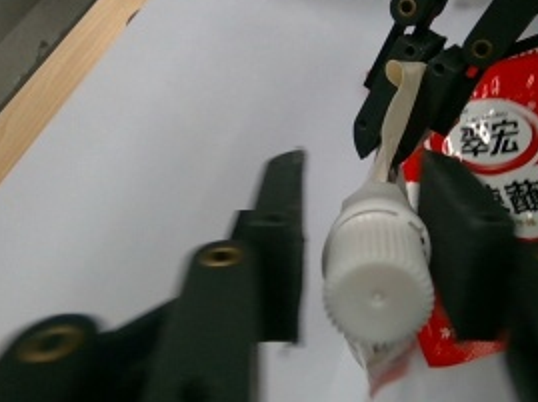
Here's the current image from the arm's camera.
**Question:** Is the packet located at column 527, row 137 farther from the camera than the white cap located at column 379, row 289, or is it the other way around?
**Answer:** the packet

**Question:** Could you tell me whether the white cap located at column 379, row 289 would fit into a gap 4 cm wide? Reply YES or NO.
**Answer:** YES

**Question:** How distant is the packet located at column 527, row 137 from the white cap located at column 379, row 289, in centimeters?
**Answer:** 28.2 cm

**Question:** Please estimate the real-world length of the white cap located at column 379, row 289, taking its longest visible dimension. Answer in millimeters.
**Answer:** 33 mm

